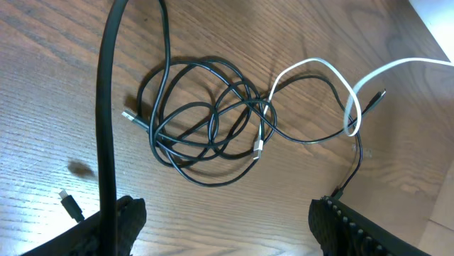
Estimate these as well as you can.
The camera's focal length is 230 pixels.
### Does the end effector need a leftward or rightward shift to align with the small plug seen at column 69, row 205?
left

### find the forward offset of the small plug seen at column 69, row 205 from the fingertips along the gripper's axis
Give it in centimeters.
10.6

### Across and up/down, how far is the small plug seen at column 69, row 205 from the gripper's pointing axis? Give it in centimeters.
left 16.4, down 10.3

